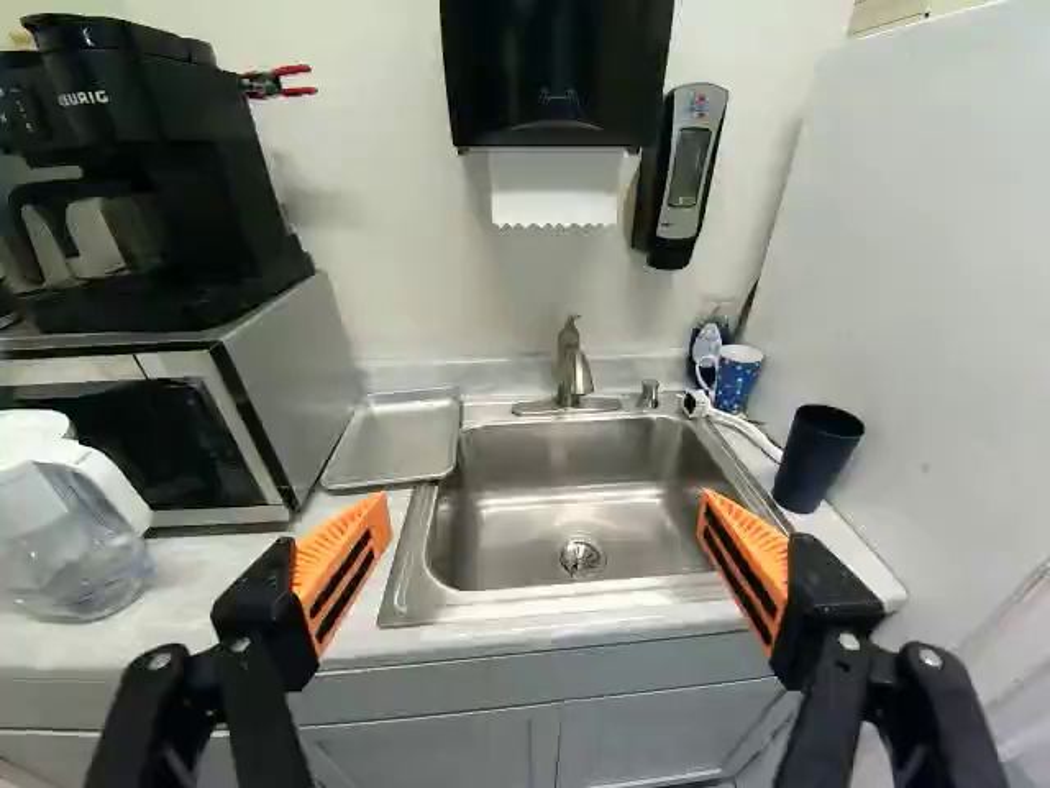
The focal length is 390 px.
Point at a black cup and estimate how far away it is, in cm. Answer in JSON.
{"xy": [826, 434], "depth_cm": 56.4}
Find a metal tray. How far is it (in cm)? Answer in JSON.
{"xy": [399, 439], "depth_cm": 82.4}
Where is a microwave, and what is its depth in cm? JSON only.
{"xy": [223, 419], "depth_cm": 50.6}
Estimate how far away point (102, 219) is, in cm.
56.8
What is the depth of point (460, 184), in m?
0.747
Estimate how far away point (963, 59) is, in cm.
42.5
